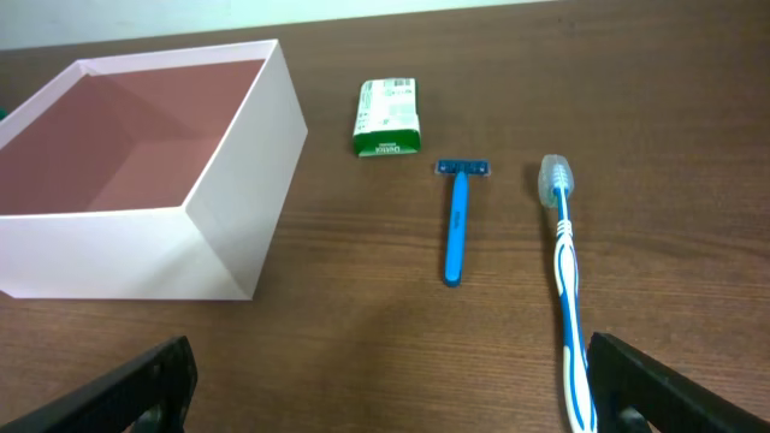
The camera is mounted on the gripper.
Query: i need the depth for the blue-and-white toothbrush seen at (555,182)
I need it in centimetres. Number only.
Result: 26.9
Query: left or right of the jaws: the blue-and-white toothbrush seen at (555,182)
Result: right
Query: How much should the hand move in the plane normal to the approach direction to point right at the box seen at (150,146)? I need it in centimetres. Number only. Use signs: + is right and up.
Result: [-24.5, -3.2]
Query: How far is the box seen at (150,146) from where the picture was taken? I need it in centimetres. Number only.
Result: 40.7
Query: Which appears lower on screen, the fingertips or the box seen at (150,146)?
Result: the fingertips
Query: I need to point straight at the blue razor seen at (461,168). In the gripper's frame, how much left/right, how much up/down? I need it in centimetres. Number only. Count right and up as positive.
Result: [6.2, -2.4]
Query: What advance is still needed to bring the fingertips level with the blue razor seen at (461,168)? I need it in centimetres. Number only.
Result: 22.6
